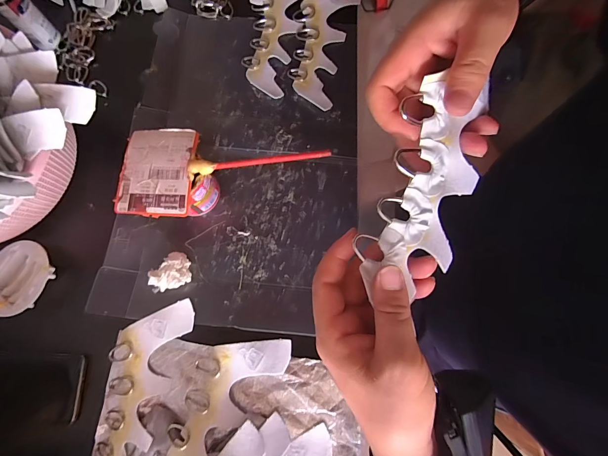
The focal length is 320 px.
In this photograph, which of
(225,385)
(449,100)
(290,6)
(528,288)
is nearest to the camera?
(449,100)

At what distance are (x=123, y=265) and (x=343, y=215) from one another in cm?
28.3

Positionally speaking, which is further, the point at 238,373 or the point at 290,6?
the point at 290,6

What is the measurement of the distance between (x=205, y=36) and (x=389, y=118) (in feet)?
1.31

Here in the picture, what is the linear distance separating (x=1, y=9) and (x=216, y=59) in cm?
26.5

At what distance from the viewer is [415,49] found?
19.2 centimetres

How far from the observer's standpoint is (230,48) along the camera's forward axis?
0.46m

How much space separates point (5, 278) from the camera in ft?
1.26

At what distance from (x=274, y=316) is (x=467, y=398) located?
221 millimetres

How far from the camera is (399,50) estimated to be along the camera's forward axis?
0.632 feet

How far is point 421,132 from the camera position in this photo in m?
0.20

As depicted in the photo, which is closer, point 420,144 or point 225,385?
point 420,144

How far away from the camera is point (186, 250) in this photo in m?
0.40

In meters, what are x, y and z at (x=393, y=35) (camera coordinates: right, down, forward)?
(0.123, -0.265, 0.439)

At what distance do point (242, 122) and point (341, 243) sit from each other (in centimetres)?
29.3

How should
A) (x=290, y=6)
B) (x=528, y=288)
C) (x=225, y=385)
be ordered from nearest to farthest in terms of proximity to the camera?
1. (x=528, y=288)
2. (x=225, y=385)
3. (x=290, y=6)

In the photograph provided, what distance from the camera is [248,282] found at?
1.288 feet

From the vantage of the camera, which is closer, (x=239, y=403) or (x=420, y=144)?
(x=420, y=144)

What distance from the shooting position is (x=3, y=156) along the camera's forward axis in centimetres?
30.7

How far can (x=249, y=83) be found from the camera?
447 millimetres

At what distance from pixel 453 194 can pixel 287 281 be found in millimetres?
234

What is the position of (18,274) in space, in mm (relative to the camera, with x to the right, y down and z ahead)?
(-346, 56, 386)

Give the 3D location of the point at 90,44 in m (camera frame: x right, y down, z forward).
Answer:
(-0.313, -0.268, 0.467)
